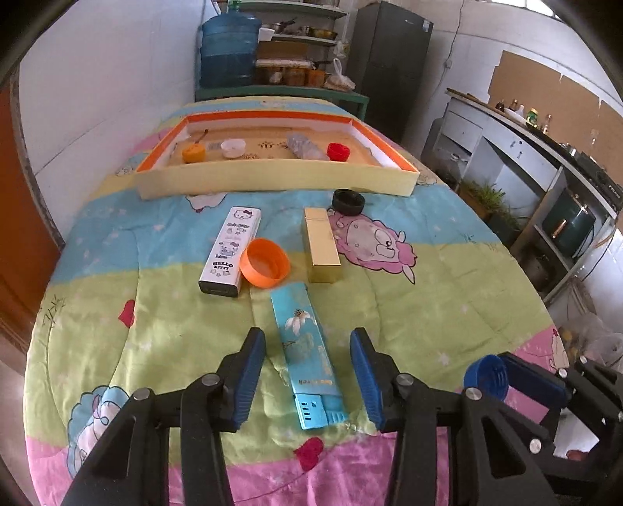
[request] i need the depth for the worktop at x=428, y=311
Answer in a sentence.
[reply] The camera is 15.3 centimeters from the worktop at x=428, y=311.
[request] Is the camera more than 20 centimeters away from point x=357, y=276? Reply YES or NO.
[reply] NO.
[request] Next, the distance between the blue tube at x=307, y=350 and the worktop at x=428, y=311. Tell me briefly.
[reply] Close to 9.4 centimeters.
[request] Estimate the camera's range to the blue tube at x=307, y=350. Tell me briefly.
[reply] Looks like 11.5 centimeters.
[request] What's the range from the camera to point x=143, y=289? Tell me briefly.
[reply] Somewhere near 13.2 centimeters.
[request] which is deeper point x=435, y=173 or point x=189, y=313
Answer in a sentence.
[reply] Point x=435, y=173 is further.
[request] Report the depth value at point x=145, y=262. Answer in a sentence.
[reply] It's roughly 14.5 centimeters from the lens.
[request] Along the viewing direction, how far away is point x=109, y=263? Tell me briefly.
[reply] 13.8 centimeters or so.
